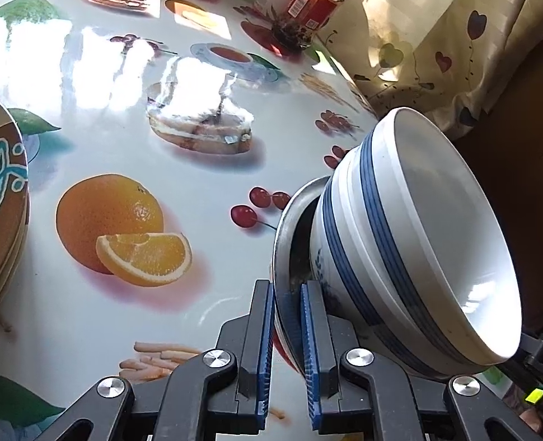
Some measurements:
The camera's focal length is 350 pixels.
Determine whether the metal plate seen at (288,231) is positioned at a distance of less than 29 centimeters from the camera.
yep
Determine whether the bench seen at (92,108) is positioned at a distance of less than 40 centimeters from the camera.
yep
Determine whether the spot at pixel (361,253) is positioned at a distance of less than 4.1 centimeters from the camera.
nope
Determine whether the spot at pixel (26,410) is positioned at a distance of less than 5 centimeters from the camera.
nope
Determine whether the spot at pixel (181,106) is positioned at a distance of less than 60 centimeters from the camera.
yep
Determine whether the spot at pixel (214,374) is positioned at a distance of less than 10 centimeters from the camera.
yep
